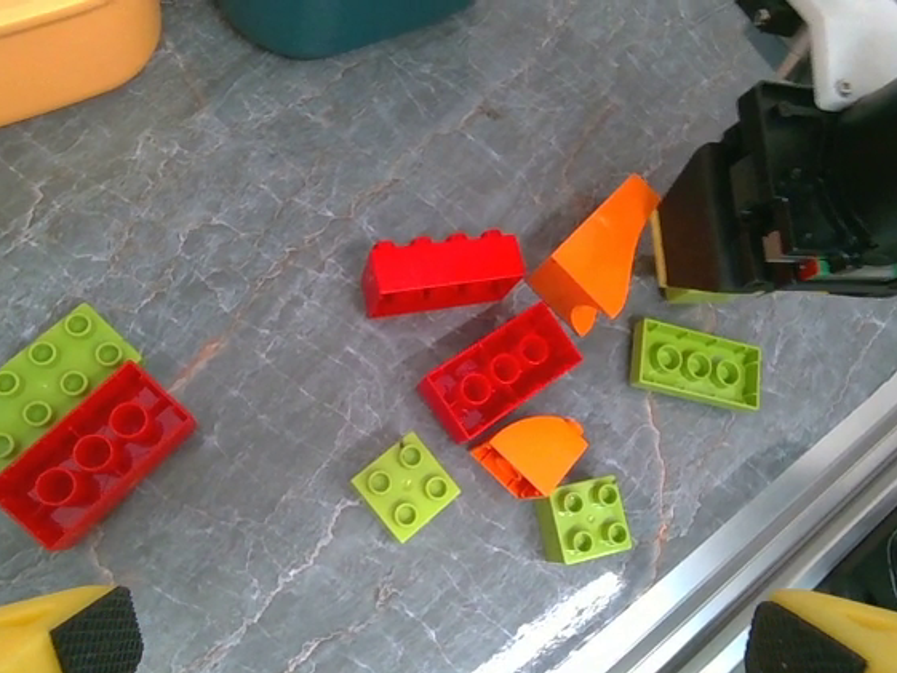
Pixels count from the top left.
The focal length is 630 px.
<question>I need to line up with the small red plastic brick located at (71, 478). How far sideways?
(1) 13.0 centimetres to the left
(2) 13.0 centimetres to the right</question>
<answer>1</answer>
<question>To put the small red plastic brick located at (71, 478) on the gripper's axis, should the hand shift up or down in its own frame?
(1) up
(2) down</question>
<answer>2</answer>
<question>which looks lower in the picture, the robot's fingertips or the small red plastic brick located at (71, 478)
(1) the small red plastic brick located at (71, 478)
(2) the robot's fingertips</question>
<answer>2</answer>
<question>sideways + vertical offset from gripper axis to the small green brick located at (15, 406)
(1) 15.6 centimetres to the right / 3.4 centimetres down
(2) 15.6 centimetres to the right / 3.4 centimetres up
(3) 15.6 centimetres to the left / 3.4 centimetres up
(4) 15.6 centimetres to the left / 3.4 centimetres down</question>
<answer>4</answer>
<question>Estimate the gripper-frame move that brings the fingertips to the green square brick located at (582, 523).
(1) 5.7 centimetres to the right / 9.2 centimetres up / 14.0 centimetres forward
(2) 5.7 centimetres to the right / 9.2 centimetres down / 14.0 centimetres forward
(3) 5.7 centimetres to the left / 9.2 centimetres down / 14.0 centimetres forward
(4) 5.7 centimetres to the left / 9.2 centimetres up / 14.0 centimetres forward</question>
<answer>2</answer>
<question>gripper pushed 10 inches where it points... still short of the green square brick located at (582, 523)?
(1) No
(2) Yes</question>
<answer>1</answer>
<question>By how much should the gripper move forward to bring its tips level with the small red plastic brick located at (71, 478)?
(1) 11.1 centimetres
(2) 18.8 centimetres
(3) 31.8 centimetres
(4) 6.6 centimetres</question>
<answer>1</answer>
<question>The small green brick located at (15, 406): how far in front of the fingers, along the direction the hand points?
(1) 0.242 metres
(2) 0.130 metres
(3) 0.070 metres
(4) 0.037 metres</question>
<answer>2</answer>
